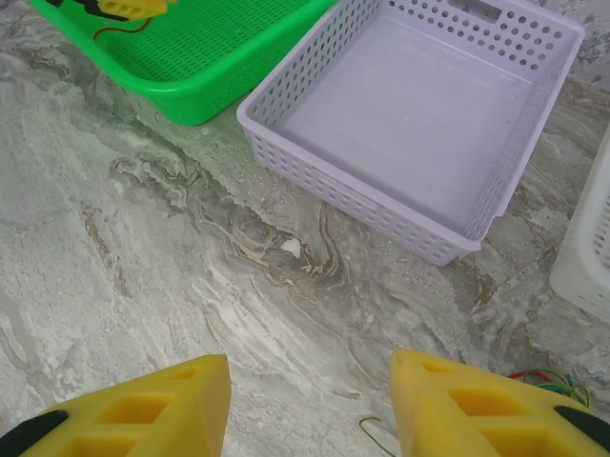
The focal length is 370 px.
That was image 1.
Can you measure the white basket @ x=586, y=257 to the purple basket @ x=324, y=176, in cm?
21.5 cm.

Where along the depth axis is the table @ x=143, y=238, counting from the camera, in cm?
38.0 cm.

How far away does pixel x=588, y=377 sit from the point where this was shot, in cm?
34.3 cm.

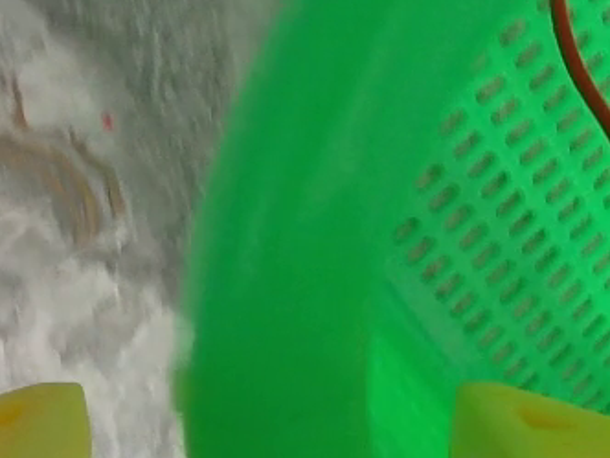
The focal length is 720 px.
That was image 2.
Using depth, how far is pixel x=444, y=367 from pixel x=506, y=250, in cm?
3.2 cm.

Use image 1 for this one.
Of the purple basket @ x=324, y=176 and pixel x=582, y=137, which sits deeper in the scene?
Pixel x=582, y=137.

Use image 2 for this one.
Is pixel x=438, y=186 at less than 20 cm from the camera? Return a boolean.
True

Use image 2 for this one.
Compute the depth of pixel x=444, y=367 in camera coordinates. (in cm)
18.4 cm.

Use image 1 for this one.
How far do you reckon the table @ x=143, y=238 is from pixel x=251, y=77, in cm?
22.0 cm.

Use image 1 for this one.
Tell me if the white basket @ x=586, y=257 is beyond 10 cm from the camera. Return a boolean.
True

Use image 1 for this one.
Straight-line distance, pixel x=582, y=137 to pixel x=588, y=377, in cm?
29.2 cm.

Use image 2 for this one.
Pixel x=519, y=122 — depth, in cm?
16.8 cm.

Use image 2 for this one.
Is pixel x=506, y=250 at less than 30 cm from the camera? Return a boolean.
True

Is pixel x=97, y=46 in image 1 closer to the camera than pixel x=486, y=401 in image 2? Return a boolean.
False

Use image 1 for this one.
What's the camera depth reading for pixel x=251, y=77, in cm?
43.3 cm.

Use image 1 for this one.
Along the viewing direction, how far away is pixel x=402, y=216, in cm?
31.2 cm.

